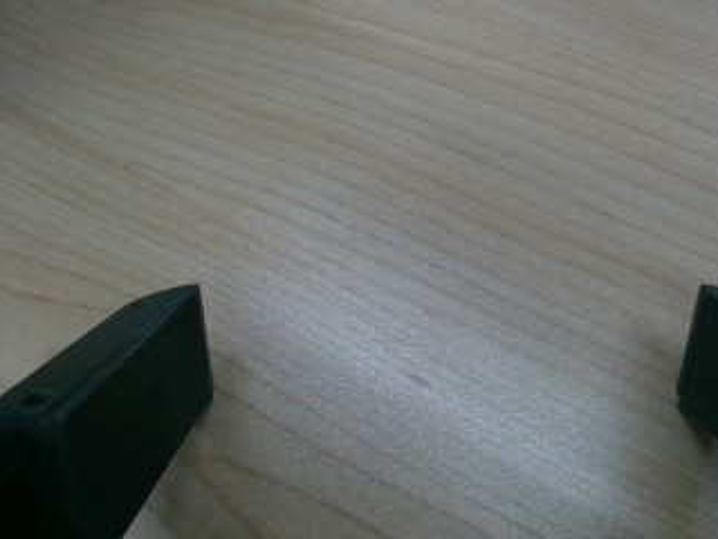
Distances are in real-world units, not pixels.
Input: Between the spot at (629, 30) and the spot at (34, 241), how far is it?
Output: roughly 6.6 inches
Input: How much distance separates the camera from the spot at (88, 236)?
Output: I'd estimate 4.6 inches.
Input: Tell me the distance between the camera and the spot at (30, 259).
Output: The depth is 4.6 inches.
